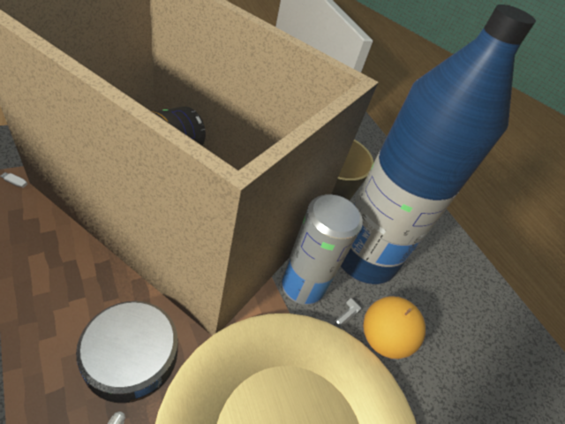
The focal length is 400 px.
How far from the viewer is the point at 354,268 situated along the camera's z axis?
0.484m

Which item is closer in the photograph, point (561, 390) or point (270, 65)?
point (270, 65)

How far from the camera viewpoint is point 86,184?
388 mm

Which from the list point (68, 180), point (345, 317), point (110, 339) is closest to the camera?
point (110, 339)

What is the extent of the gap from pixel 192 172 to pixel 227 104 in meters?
0.243

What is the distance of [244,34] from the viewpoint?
1.370ft

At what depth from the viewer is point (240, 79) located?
454mm

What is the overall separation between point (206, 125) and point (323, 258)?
0.851 feet

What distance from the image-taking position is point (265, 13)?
2.358 metres

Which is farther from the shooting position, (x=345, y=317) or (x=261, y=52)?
(x=345, y=317)

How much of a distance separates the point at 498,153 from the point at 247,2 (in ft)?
5.423

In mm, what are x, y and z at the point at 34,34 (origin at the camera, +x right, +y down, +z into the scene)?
(-192, -138, 313)

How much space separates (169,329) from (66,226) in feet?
0.630

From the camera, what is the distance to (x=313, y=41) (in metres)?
1.604

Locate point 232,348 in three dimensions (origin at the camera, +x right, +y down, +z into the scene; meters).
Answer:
(-0.049, 0.134, 0.395)

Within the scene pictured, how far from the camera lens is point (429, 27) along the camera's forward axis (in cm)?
254.2

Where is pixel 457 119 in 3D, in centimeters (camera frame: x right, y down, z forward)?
(14.0, -7.4, 32.1)

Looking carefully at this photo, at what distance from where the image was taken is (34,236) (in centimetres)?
44.5

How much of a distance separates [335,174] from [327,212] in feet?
0.282

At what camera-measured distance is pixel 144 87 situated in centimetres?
54.0

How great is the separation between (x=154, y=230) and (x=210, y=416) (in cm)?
17.2

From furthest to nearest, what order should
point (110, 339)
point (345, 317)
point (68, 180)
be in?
point (345, 317) > point (68, 180) > point (110, 339)
